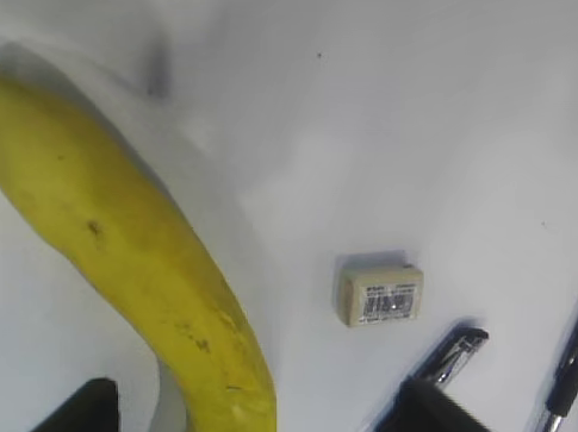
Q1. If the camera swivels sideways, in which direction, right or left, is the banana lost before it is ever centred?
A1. right

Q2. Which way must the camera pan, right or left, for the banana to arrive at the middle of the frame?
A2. left

